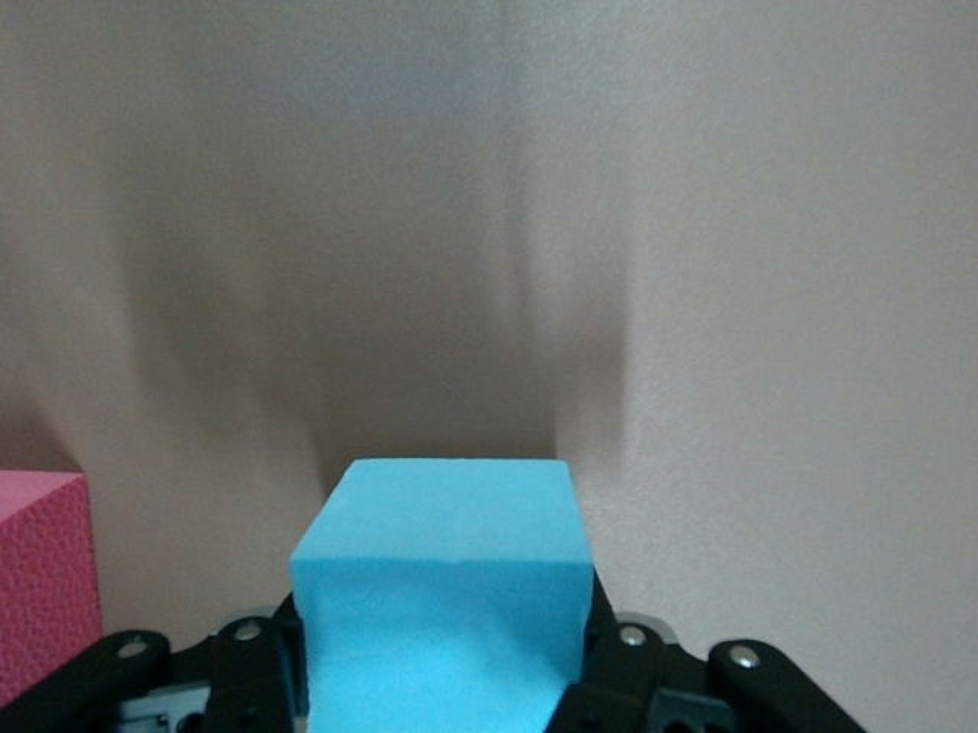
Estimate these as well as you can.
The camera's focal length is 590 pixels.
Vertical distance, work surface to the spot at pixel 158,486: 0mm.
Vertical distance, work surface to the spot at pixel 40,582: 21mm.
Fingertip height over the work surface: 23mm.
